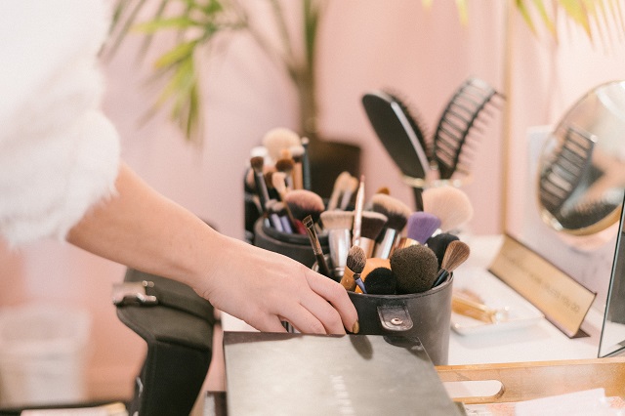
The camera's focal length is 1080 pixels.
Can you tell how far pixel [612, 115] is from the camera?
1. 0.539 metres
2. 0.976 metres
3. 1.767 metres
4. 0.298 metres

2. 0.976 metres

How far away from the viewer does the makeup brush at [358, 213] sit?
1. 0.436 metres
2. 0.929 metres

2. 0.929 metres

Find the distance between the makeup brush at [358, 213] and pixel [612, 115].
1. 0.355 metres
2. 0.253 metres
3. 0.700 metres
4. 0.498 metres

2. 0.253 metres

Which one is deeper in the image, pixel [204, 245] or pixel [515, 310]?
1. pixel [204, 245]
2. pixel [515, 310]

2. pixel [515, 310]

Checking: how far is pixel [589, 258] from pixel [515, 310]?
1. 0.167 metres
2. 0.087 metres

2. 0.087 metres

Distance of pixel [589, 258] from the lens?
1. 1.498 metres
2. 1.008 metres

2. 1.008 metres

